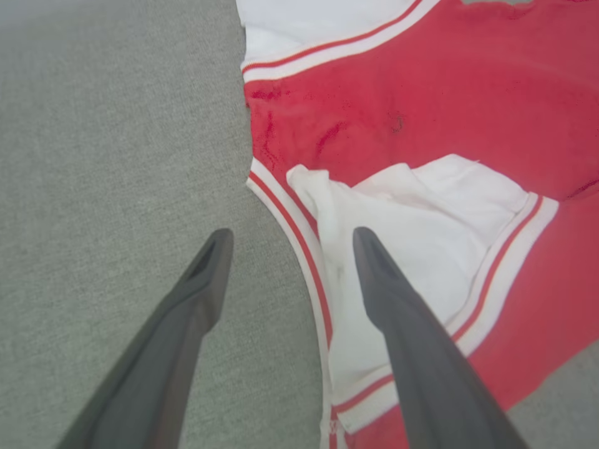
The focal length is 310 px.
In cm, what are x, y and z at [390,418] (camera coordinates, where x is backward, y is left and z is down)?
(-14.6, -4.3, 9.3)

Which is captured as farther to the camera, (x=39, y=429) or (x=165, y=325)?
(x=39, y=429)

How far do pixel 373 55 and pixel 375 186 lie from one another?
0.103 m

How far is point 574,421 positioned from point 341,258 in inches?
6.52

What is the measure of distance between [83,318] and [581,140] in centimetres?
32.9

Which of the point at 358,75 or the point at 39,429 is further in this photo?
the point at 358,75

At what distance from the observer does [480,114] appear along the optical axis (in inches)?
7.95

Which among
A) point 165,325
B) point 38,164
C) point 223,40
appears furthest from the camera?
point 223,40

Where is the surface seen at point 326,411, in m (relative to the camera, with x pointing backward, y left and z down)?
(-0.156, -0.014, 0.095)

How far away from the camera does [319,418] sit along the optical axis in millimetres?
155

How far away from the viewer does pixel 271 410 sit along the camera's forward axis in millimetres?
155

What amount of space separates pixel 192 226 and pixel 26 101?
0.160 metres

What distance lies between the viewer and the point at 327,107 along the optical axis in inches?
7.57

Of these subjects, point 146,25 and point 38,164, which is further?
point 146,25

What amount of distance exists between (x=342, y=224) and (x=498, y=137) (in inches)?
5.09

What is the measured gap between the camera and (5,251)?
0.571ft

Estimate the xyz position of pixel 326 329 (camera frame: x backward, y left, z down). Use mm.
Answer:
(-164, -15, 56)

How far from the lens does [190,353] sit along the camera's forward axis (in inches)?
2.94

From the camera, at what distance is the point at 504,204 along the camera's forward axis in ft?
0.571

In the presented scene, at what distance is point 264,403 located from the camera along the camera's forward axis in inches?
6.14

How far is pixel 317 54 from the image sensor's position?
0.207m

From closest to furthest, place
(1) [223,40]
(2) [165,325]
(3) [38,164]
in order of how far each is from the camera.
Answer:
(2) [165,325] < (3) [38,164] < (1) [223,40]

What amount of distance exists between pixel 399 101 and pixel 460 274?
0.119 metres
